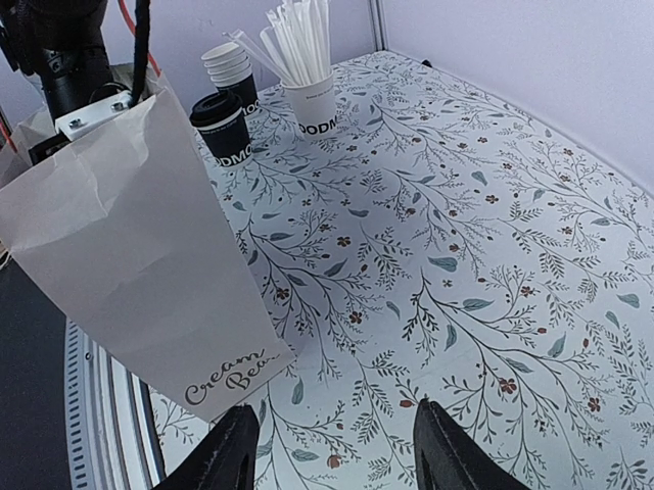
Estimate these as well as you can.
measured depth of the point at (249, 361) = 0.27 meters
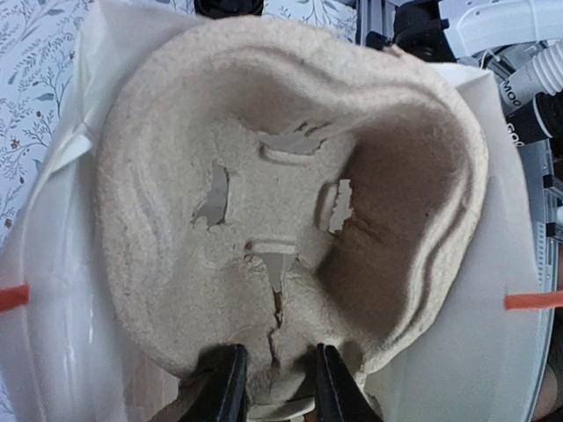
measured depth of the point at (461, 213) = 0.08 meters
